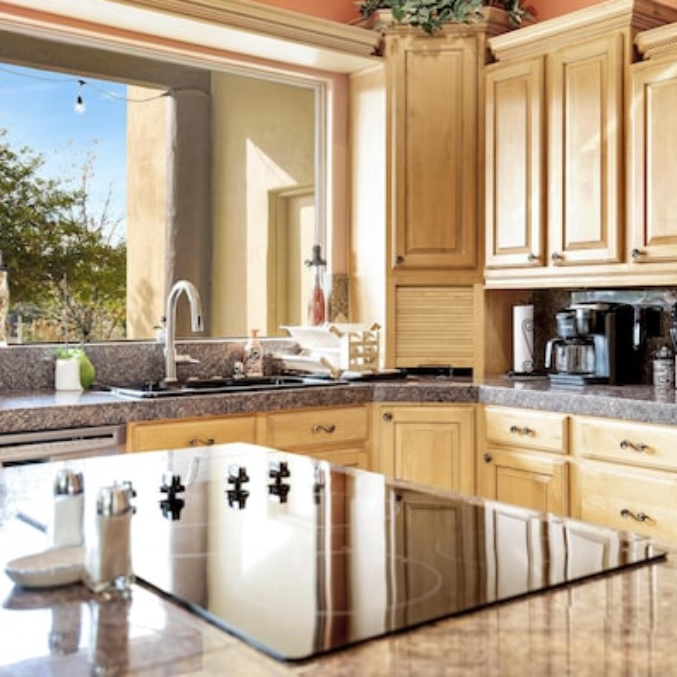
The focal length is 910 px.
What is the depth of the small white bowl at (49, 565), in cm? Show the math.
Opposite edges: (4, 571), (85, 561)
Actual span ≈ 9.5 cm
Apparent span = √((85 - 4)² + (571 - 561)²) = 82 px
Depth = focal length × actual span / apparent span = 910 × 9.5 / 82 = 105.4 cm
